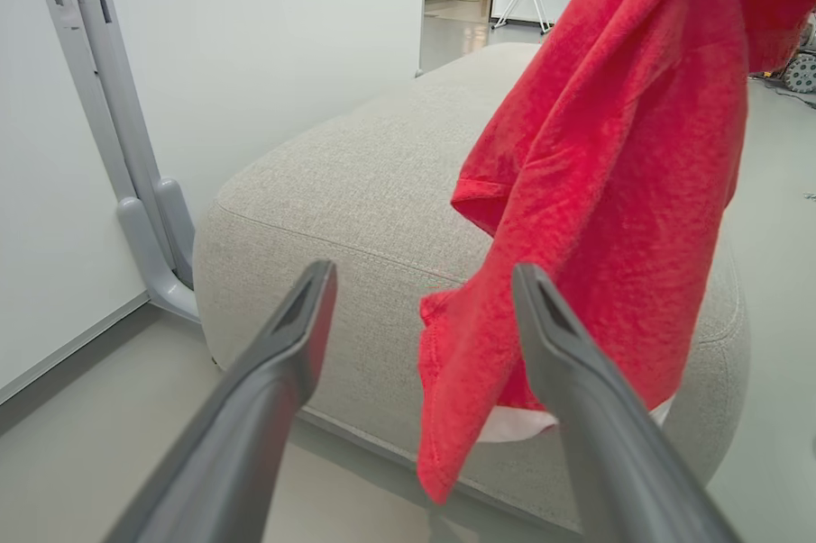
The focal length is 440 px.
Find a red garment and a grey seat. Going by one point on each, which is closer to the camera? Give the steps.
Red garment: pixel (596, 179), depth ~ 17.7 cm
Grey seat: pixel (340, 200), depth ~ 42.9 cm
Depths: 17.7 < 42.9
Closer to the camera: red garment
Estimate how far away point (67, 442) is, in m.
0.579
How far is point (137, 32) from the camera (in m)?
0.591
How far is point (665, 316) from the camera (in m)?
0.204
